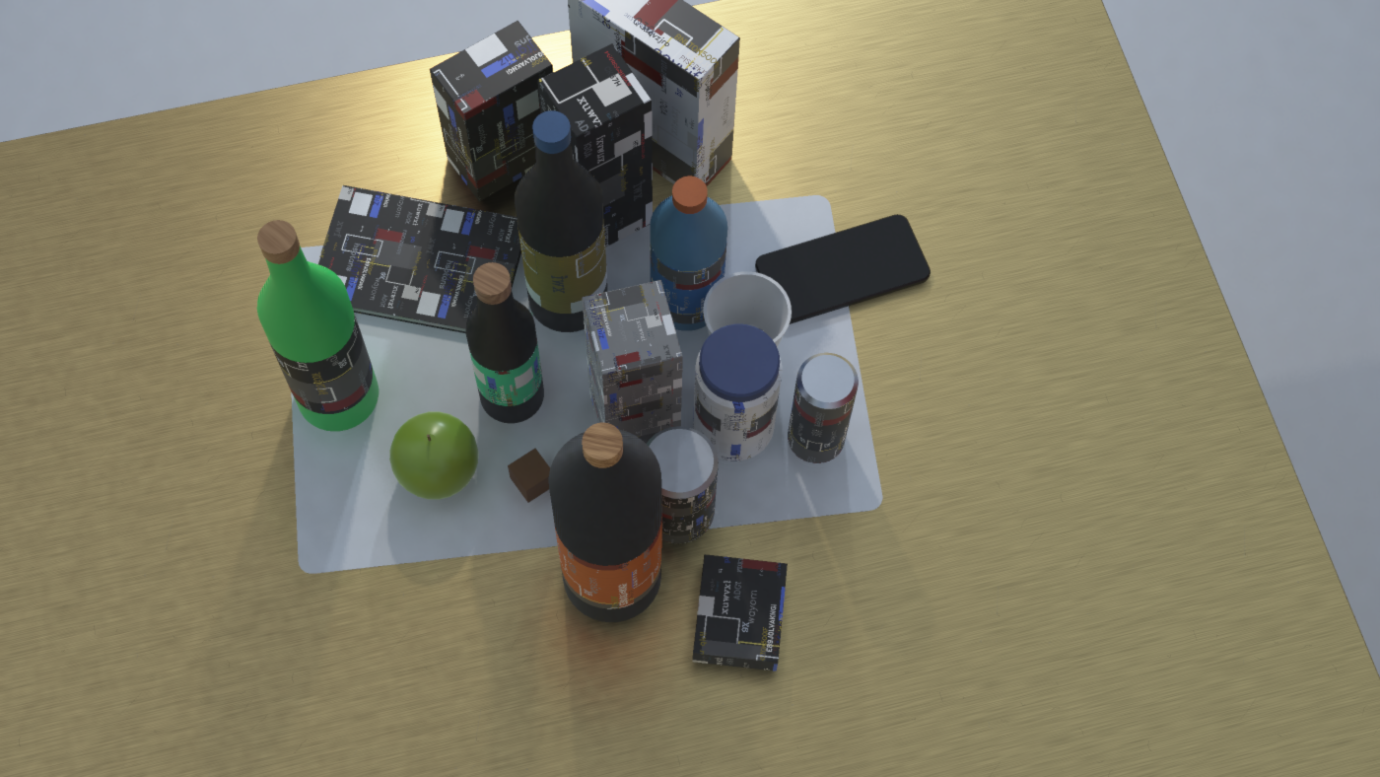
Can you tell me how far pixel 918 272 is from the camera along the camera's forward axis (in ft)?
5.803

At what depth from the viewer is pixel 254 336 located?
1740 mm

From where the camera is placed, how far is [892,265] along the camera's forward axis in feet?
5.811

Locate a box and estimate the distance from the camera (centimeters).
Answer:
[491,107], 167.9 centimeters

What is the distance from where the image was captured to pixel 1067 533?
1.672 meters

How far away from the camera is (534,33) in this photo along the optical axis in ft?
8.897

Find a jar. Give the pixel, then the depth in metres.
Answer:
(737, 390), 1.564 metres

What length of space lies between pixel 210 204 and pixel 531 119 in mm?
331

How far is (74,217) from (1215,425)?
1106 millimetres

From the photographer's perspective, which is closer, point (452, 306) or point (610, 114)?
point (610, 114)

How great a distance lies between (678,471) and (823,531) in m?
0.181

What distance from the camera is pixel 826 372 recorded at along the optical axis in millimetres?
1586

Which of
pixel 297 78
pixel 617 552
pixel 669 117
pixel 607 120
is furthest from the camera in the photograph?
pixel 297 78

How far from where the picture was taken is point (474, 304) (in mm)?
1744

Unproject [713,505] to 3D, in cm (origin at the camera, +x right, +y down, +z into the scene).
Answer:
(2.0, 10.3, 162.5)

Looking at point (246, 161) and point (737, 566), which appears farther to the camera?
point (246, 161)

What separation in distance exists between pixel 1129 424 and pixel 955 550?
21.0cm

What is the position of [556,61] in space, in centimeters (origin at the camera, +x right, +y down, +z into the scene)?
(-13.5, -33.1, 187.2)

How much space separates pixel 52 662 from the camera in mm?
1609
